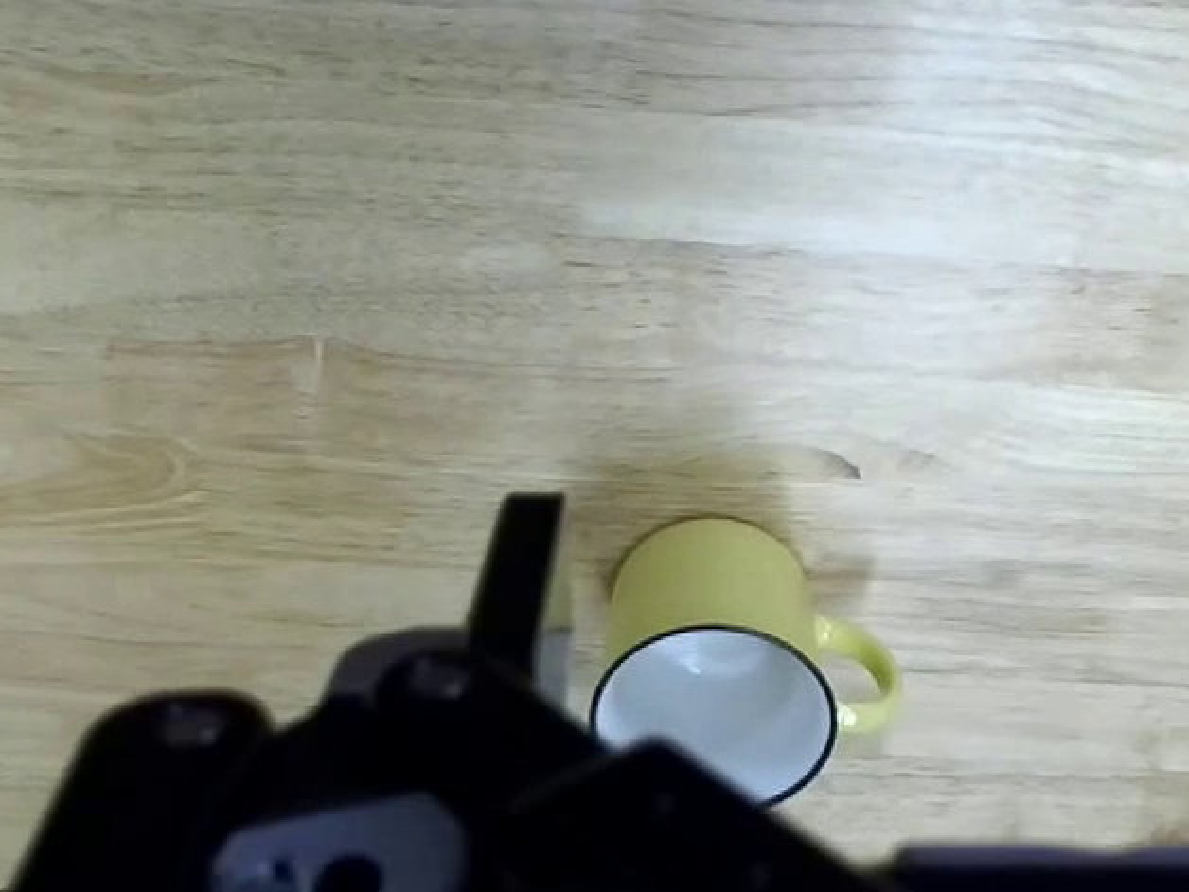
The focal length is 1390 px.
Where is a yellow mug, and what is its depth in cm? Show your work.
Location: (710, 684)
Opposite edges: (611, 609), (893, 714)
Apparent size = sqrt((893 - 611)**2 + (714 - 609)**2) = 301 px
Physical size ~ 12.4 cm
Distance from the camera = focal length * physical size / apparent size = 1390 * 12.4 / 301 = 57.3 cm
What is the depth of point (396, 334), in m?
0.553
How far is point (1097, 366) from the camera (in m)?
0.559
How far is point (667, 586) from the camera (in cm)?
54.7
